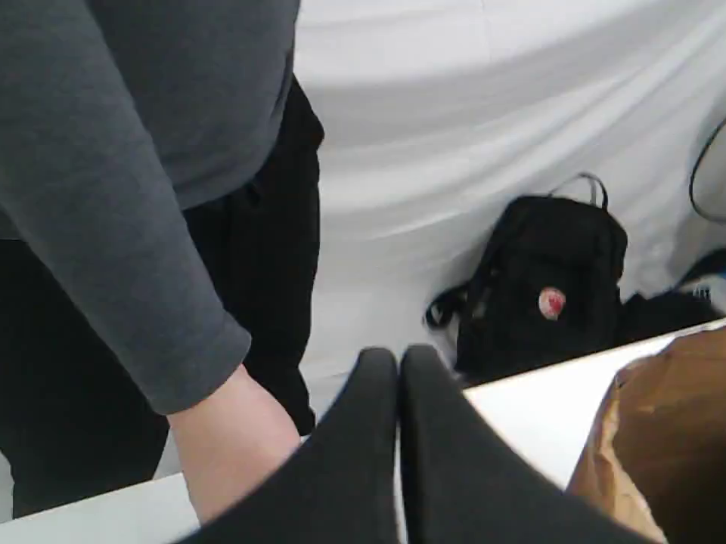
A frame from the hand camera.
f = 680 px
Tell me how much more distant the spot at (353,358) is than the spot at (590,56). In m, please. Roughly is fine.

around 0.4 m

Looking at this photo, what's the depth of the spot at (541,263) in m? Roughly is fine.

around 1.5 m

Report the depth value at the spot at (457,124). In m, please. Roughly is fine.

around 1.2 m

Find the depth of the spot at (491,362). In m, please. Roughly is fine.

around 1.5 m

